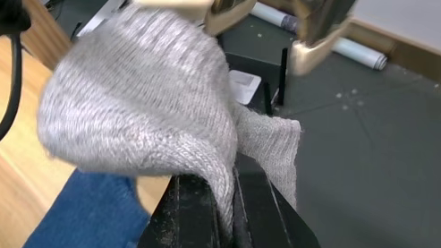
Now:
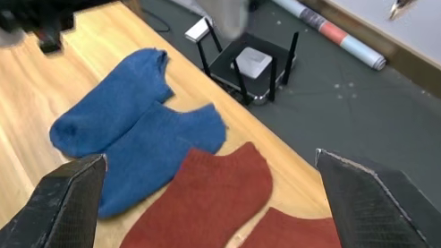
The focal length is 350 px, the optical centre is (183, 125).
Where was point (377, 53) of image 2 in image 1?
[376, 51]
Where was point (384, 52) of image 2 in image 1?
[383, 49]
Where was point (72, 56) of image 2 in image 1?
[4, 172]
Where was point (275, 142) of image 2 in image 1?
out of view
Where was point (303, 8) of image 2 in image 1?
[283, 16]
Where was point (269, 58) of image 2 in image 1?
[258, 79]
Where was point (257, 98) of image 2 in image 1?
hidden
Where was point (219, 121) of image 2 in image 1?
out of view
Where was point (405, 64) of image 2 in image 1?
[410, 59]
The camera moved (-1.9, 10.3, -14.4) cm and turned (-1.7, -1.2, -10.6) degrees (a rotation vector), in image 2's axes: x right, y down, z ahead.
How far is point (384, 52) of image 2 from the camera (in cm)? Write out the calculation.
In image 1: (383, 49)
Lens distortion: small
Corrected for the turn = (383, 49) rotated by (1.7, 1.2, 10.6) degrees = (406, 77)
Parallax in y = 77 - 52 = 25 px
Pixels from centre = 77 - 125 = -48 px
Depth = (focal length * move down - pixels from centre * move ahead) / parallax = (350 * 10.3 - (-48) * (-14.4)) / 25 = (3605 - 691.2) / 25 = 2913.8 / 25 = 116.6 cm
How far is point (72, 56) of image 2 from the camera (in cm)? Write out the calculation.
In image 1: (4, 172)
Lens distortion: small
Corrected for the turn = (4, 172) rotated by (1.7, 1.2, 10.6) degrees = (9, 129)
Parallax in y = 129 - 56 = 73 px
Pixels from centre = 129 - 125 = 4 px
Depth = (focal length * move down - pixels from centre * move ahead) / parallax = (350 * 10.3 - 4 * (-14.4)) / 73 = (3605 - (-57.6)) / 73 = 3662.6 / 73 = 50.2 cm
